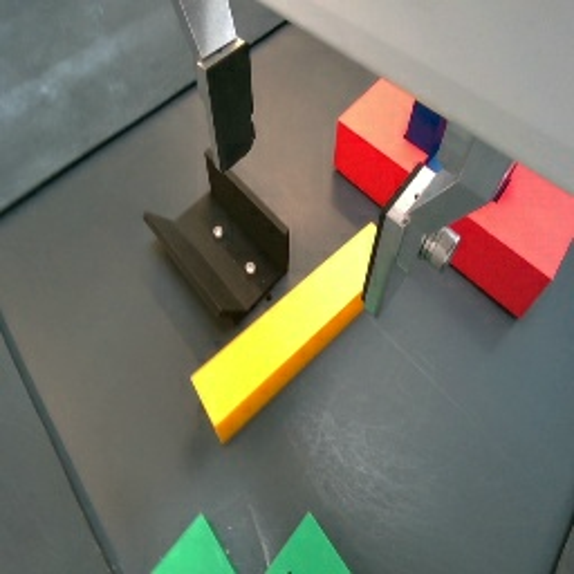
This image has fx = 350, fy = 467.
I need to know if the spot at [216, 19] is closer than 10cm to the camera. -> Nope
I need to know if the spot at [169, 326] is closer than 70cm to the camera. -> Yep
I need to know if the spot at [171, 52] is closer than 100cm to the camera. -> Yep
I need to know if the spot at [512, 211] is closer than 10cm to the camera. -> Nope
I need to know if the spot at [61, 39] is closer than 100cm to the camera. -> Yep
I need to know if the spot at [321, 494] is closer than 18cm to the camera. -> Nope
